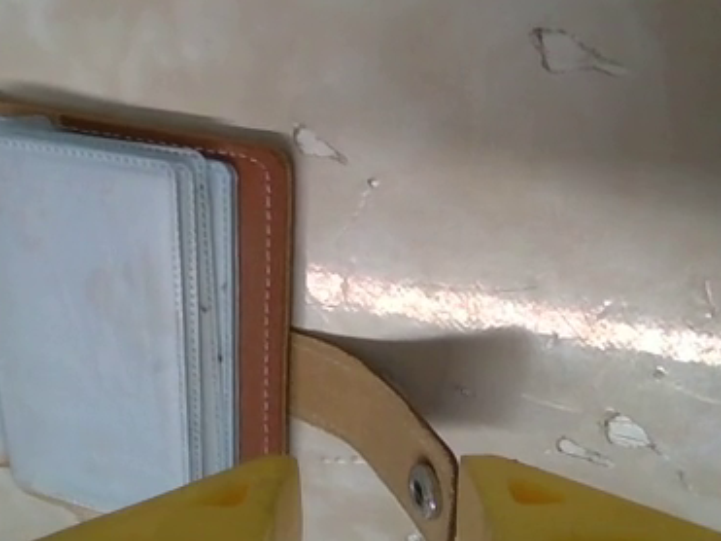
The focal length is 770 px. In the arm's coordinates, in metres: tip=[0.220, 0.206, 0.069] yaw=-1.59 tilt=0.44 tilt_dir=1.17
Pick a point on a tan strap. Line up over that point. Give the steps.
Tan strap: at (339, 394)
Going straight down, the gripper lands at: (504, 302)
Offset right in the picture ~ -0.034 m
Offset up in the picture ~ -0.027 m
Picture right, in the arm's axes = (cos(yaw), sin(yaw)) = (cos(-1.59), sin(-1.59)) = (-0.019, -1.000)
Picture up, in the arm's axes = (-sin(yaw), cos(yaw)) = (1.000, -0.019)
Move = offset right * picture right + offset up * picture up = -0.034 * (-0.019, -1.000) + (-0.027) * (1.000, -0.019) = (-0.026, 0.035) m
Goal = tip + move = (0.220, 0.206) + (-0.026, 0.035) = (0.194, 0.241) m
Length of the move = sqrt((-0.026)**2 + 0.035**2) = 0.044 m
Lined up before the move (within 0.02 m)? 0.044 >= 0.02, so no
